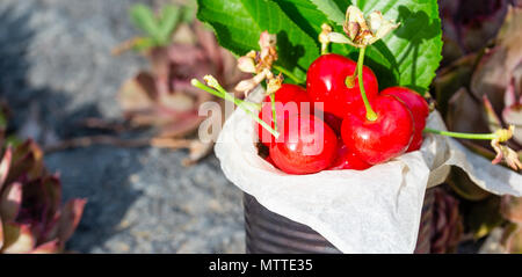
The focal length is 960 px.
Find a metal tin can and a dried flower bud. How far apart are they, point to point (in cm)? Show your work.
Metal tin can: at (302, 235), depth ≈ 32.2 cm
Dried flower bud: at (365, 27), depth ≈ 29.5 cm
Offset across the image ≈ 6.9 cm
Depth offset = 32.2 - 29.5 = 2.7 cm
Straight-line distance = √(offset across the image² + depth offset²) = √(6.9² + 2.7²) = 7.4 cm
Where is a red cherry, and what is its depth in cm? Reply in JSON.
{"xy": [336, 86], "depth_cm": 31.3}
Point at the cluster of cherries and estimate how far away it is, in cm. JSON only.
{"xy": [341, 121], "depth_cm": 32.3}
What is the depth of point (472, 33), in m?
0.401
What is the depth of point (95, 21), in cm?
60.4
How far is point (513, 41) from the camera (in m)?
0.377
